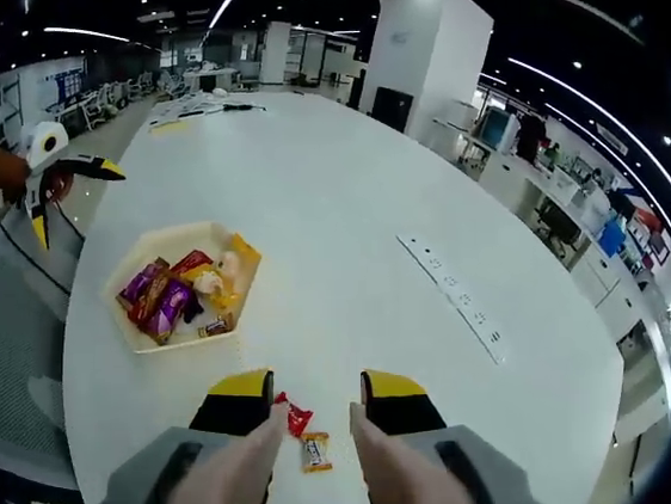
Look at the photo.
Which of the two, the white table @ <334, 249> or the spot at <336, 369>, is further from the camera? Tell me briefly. That's the white table @ <334, 249>.
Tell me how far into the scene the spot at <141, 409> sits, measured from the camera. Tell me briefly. It's 162 mm away.
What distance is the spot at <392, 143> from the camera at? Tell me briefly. The camera is 930 mm from the spot at <392, 143>.
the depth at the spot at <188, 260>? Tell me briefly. Looks like 294 mm.
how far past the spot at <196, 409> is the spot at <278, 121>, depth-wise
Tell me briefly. The spot at <278, 121> is farther by 710 mm.
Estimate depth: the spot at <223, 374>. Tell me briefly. Maybe 222 mm.
